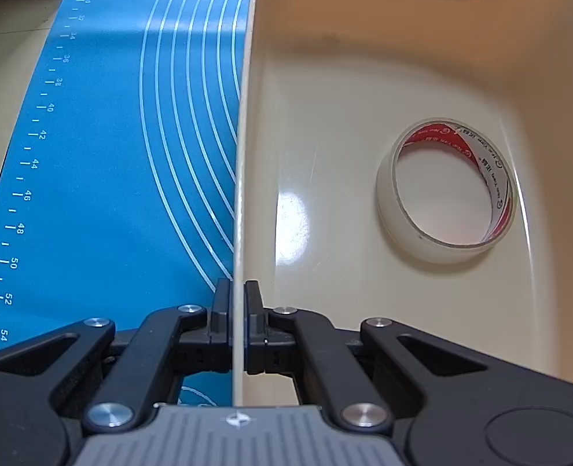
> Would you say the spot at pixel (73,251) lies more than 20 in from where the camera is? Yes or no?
no
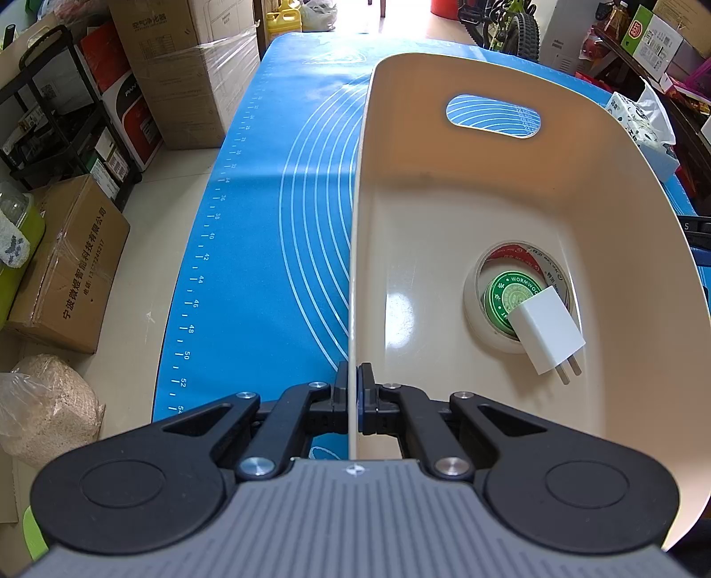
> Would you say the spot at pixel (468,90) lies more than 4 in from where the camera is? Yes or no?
yes
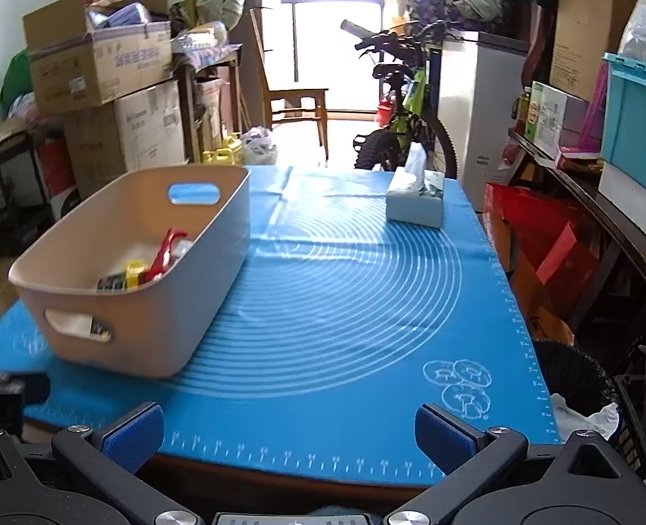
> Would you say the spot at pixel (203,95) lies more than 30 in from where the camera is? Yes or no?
yes
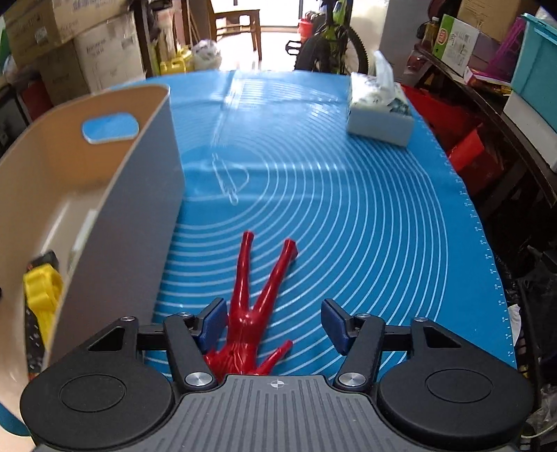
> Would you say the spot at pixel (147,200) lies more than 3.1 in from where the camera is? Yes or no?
yes
